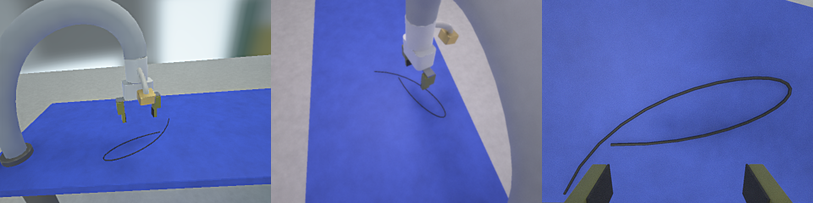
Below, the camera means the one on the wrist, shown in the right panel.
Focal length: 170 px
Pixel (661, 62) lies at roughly 18.6 centimeters from the camera.
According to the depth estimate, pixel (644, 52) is 18.2 centimeters from the camera.
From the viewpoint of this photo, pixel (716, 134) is 21.0 centimeters away.
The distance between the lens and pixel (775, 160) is 22.1 centimeters.
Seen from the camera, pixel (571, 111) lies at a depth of 19.8 centimeters.
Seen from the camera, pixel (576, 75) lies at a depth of 18.7 centimeters.
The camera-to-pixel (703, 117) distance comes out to 20.3 centimeters.
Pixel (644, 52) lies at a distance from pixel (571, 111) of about 11.0 centimeters.
